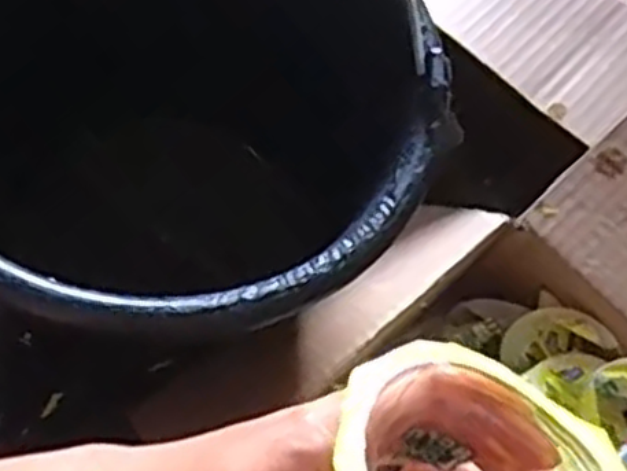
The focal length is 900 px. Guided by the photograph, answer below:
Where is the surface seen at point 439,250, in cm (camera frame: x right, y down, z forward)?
(7.1, 0.8, 52.6)

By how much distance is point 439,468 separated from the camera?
274mm

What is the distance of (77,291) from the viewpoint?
38.2cm

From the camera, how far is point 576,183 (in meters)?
0.525

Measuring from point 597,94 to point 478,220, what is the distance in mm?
109

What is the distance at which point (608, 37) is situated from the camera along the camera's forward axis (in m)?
0.573

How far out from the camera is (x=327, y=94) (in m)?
0.624

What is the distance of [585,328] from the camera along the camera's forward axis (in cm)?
52.2

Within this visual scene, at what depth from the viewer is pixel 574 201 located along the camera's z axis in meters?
0.522

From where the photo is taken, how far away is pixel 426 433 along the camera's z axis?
265mm

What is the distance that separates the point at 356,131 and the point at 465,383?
40.5cm

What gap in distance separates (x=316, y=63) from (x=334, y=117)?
0.045 metres

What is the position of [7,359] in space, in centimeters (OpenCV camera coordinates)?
(-19.8, 8.0, 57.5)

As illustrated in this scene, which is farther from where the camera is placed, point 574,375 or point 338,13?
point 338,13

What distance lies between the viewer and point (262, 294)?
39.1 cm

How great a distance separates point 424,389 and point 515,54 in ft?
1.142

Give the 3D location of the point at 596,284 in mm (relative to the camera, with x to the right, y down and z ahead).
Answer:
(153, 25, 516)

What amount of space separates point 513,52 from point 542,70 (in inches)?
0.79
